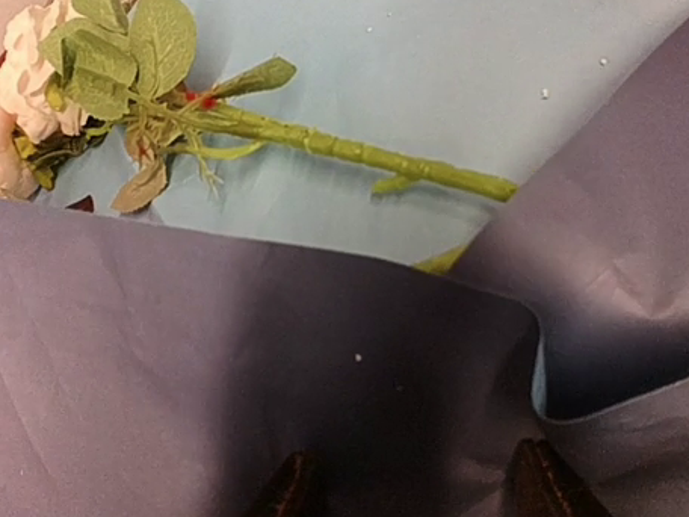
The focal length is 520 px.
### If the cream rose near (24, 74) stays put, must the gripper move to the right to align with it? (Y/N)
N.

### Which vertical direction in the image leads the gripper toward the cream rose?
Up.

